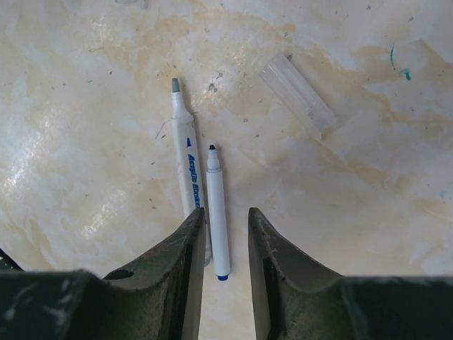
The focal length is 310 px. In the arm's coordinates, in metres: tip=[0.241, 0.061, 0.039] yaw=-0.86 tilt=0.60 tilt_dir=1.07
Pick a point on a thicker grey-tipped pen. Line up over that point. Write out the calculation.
Thicker grey-tipped pen: at (186, 151)
Where the gripper would land: (240, 192)
Error right in the picture ≈ -0.027 m
Error up in the picture ≈ 0.024 m
Picture right, in the arm's axes = (cos(yaw), sin(yaw)) = (cos(-0.86), sin(-0.86)) = (0.652, -0.758)
Picture up, in the arm's axes = (-sin(yaw), cos(yaw)) = (0.758, 0.652)
Move = error right × picture right + error up × picture up = -0.027 × (0.652, -0.758) + 0.024 × (0.758, 0.652) = (0.001, 0.036) m
New position = tip + move = (0.241, 0.061) + (0.001, 0.036) = (0.242, 0.097) m
Length of the move = √(0.001² + 0.036²) = 0.036 m
Lined up to begin with (within 0.02 m)? 0.036 ≥ 0.02, so no
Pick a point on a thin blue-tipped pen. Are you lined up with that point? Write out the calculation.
Thin blue-tipped pen: at (217, 213)
Where the gripper would land: (240, 192)
Error right in the picture ≈ -0.013 m
Error up in the picture ≈ -0.013 m
Picture right, in the arm's axes = (cos(yaw), sin(yaw)) = (cos(-0.86), sin(-0.86)) = (0.652, -0.758)
Picture up, in the arm's axes = (-sin(yaw), cos(yaw)) = (0.758, 0.652)
Move = error right × picture right + error up × picture up = -0.013 × (0.652, -0.758) + (-0.013) × (0.758, 0.652) = (-0.018, 0.001) m
New position = tip + move = (0.241, 0.061) + (-0.018, 0.001) = (0.223, 0.062) m
Length of the move = √((-0.018)² + 0.001²) = 0.018 m
Lined up (within 0.02 m)? 0.018 < 0.02, so yes
